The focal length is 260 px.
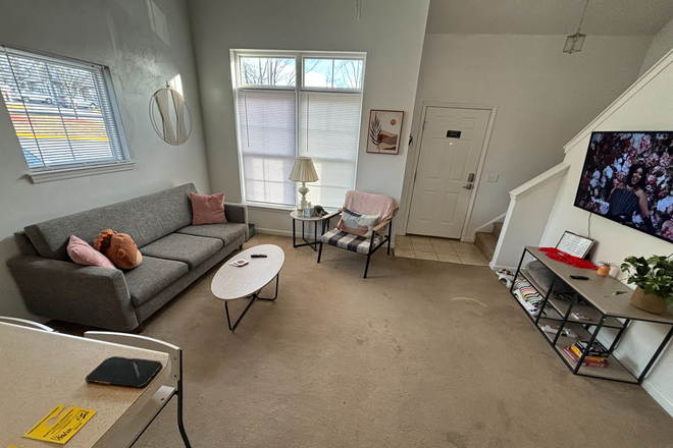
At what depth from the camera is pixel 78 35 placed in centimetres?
206

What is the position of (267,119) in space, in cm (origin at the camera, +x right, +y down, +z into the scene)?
(-93, -141, 343)

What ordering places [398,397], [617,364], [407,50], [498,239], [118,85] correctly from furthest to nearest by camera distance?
[498,239], [407,50], [118,85], [617,364], [398,397]

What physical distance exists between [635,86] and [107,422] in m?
3.69

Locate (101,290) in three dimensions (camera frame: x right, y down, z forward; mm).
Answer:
(-1604, 456, 1742)

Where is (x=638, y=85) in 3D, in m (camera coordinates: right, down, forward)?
(2.40, -1.11, 2.03)

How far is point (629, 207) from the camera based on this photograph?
2.00 m

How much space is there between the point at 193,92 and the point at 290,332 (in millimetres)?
3192

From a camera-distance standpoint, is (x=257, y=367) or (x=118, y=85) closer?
(x=257, y=367)

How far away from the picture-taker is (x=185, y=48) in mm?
3076

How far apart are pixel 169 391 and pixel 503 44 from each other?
4.58m

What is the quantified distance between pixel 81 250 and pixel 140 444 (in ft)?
4.46

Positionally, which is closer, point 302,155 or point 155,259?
point 155,259

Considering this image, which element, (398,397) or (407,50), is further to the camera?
(407,50)

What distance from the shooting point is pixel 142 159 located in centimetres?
272

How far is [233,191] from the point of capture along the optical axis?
12.4 feet

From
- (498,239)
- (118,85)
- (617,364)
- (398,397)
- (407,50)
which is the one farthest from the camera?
(498,239)

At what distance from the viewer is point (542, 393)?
66.2 inches

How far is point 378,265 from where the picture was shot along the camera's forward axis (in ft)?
10.5

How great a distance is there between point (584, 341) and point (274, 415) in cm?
240

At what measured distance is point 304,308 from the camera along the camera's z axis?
236 centimetres

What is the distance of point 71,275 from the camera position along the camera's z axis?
1.75 meters

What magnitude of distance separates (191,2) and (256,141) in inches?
65.8
